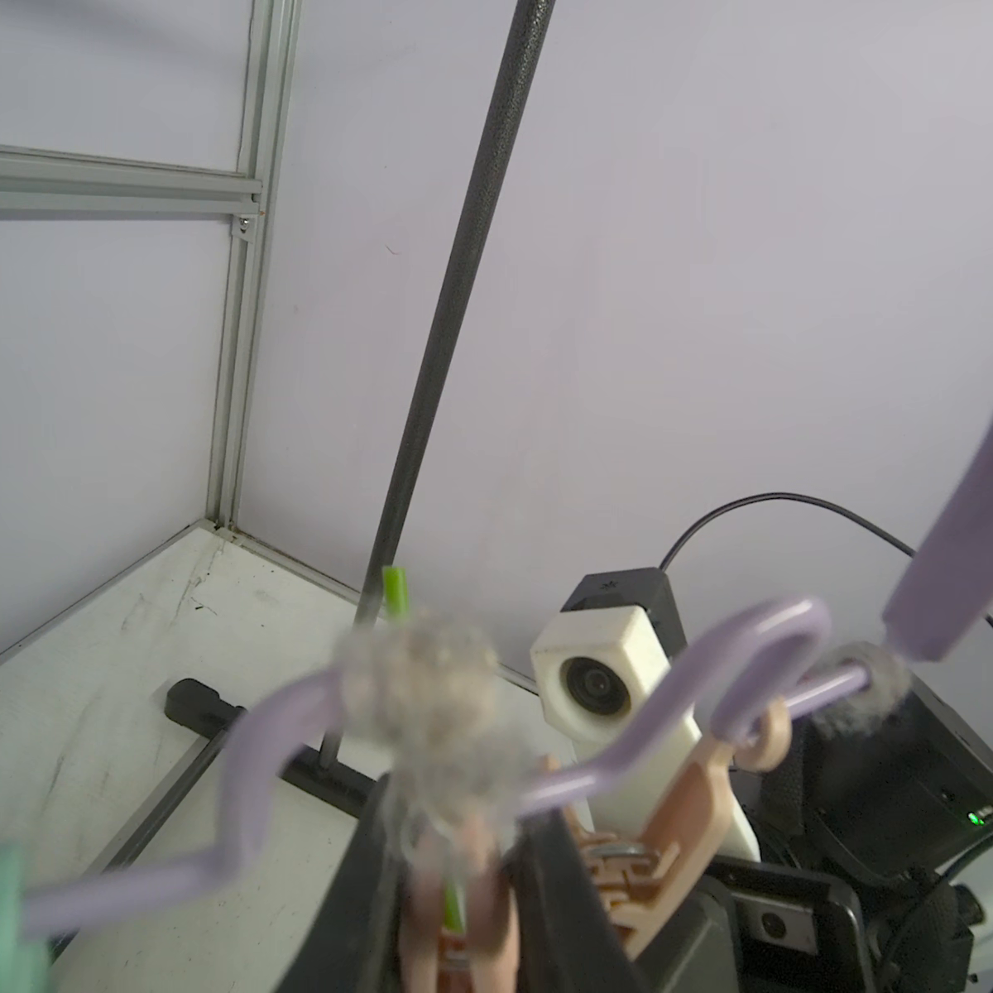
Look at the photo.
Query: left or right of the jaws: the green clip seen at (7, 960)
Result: The green clip seen at (7, 960)? left.
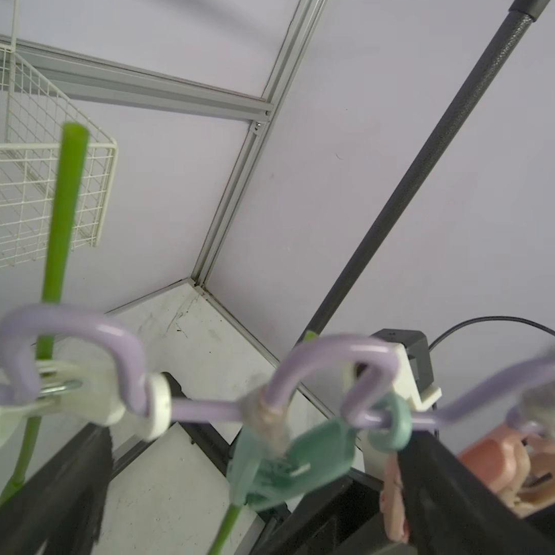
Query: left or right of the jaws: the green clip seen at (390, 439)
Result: The green clip seen at (390, 439)? right.
